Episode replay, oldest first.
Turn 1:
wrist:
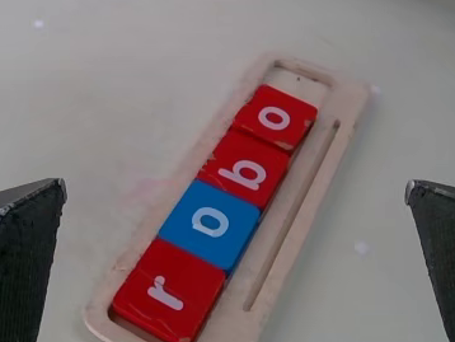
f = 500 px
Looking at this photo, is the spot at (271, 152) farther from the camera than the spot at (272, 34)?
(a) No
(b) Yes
a

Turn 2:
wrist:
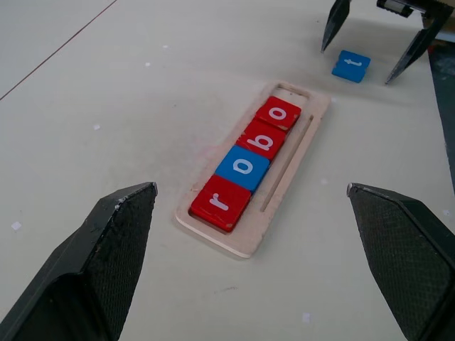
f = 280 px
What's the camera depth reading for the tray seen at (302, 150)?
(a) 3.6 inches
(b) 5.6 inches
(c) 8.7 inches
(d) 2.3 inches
c

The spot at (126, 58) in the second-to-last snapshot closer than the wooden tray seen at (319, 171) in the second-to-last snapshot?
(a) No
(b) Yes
a

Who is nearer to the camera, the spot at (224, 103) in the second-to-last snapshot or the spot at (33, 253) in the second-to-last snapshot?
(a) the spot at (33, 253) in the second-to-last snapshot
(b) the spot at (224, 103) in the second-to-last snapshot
a

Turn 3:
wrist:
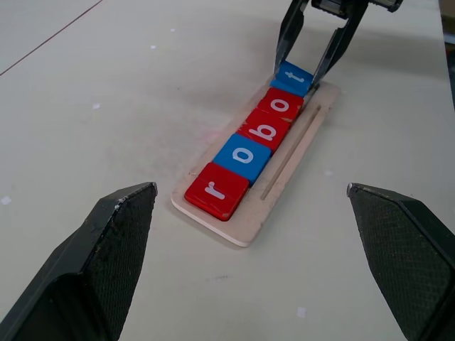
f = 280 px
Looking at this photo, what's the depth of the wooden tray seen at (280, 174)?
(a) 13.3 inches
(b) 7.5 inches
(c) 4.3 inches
b

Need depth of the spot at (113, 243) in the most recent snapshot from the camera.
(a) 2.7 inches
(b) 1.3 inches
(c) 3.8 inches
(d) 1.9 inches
a

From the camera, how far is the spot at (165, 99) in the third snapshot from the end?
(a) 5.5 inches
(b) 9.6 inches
b

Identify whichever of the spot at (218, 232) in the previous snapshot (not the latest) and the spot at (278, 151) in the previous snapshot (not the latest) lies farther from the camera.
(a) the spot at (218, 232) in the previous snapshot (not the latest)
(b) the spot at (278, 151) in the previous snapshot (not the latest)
b

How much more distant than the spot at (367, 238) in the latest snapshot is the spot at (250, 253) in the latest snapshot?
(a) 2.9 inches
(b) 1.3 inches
a

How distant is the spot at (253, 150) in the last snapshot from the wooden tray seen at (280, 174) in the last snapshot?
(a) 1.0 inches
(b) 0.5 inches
a

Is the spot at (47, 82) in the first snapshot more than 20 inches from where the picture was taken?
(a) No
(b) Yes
a

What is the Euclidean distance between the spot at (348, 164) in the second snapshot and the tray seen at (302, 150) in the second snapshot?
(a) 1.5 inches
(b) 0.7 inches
a

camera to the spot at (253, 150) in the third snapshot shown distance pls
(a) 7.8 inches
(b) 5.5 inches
a

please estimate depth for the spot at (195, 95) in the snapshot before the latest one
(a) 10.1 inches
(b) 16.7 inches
a

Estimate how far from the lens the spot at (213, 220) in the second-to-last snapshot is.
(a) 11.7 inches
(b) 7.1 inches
b

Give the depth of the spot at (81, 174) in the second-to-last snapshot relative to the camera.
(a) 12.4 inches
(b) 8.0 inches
b

